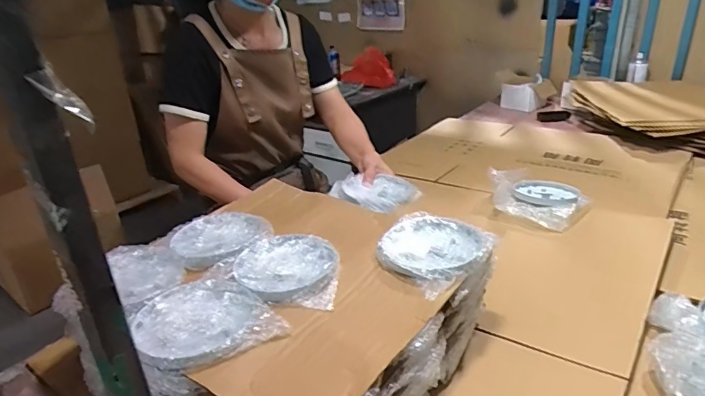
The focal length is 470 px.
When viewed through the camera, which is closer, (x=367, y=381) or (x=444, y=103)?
(x=367, y=381)

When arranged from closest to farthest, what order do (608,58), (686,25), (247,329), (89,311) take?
(89,311) → (247,329) → (686,25) → (608,58)

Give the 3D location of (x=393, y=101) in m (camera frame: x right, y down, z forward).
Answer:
(0.173, -0.409, 2.011)

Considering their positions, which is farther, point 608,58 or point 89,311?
point 608,58

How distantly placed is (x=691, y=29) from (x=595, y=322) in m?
1.36

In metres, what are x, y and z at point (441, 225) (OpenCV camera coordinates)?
(0.131, 0.040, 0.697)

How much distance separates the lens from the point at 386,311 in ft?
1.81

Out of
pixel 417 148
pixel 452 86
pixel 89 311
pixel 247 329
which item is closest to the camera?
pixel 89 311

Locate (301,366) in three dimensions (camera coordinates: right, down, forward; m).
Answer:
(-0.052, 0.172, 0.484)

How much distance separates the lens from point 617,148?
127.8 centimetres

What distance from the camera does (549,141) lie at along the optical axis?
1.37 m

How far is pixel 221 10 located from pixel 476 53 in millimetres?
1357

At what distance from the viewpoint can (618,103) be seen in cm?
143.7

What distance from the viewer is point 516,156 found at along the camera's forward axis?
1293mm

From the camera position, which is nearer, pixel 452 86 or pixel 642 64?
pixel 642 64

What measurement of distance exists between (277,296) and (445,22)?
1.76m

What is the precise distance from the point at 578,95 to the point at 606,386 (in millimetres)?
1217

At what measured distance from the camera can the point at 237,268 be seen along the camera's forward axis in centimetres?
62.6

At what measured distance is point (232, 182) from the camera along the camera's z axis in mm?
1091

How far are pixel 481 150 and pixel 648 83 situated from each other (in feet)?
2.46

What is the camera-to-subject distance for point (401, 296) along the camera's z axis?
57.3 cm

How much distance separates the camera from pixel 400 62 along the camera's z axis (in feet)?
7.12

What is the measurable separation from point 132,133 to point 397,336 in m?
2.24
